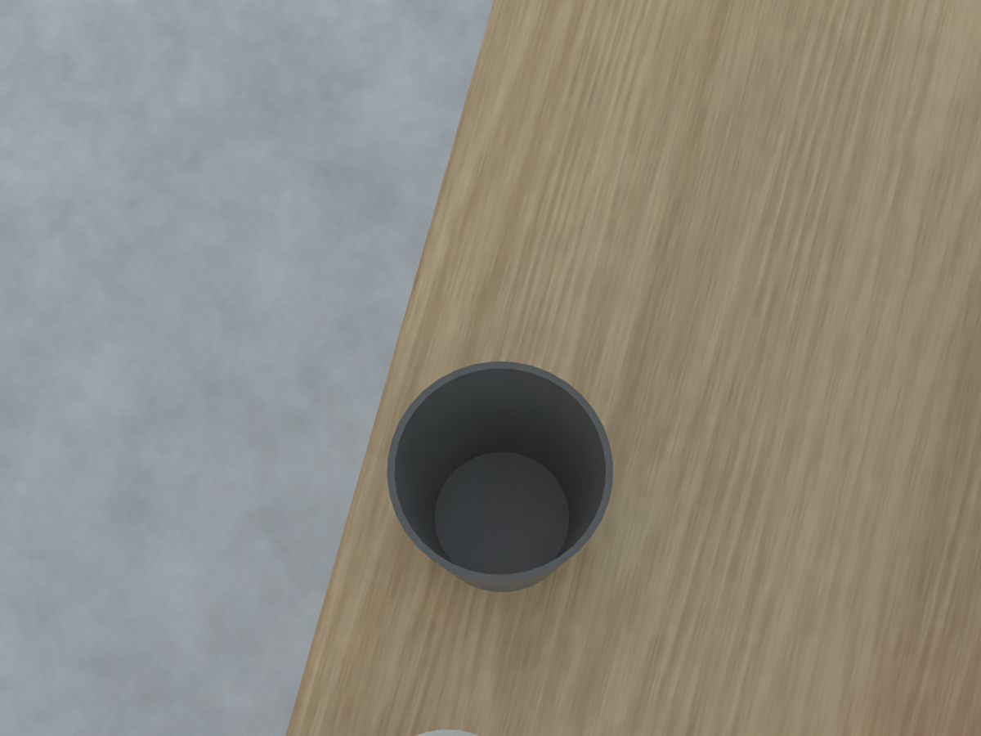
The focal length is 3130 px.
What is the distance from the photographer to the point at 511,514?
1354 millimetres

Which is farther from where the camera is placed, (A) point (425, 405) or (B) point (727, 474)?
(B) point (727, 474)

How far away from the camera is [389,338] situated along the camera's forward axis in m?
2.161

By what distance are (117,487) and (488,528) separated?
2.703ft

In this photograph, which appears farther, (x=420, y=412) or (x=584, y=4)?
(x=584, y=4)

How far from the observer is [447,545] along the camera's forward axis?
1351 millimetres

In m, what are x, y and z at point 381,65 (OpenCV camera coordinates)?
(-0.077, -0.213, 2.212)

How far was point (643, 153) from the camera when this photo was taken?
1.400 m

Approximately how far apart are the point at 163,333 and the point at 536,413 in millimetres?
887

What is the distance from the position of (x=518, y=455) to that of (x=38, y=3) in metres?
0.975

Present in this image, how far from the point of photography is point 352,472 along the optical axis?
7.012 feet

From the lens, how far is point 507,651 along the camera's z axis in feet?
4.406

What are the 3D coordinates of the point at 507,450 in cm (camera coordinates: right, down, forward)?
(0.7, 3.6, 135.9)

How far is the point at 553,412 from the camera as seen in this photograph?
1302 millimetres

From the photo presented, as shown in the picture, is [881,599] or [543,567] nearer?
[543,567]

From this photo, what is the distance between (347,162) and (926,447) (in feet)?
2.944

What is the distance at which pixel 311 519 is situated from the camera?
2.129m

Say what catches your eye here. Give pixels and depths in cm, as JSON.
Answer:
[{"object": "cup", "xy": [499, 473], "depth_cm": 135.9}]
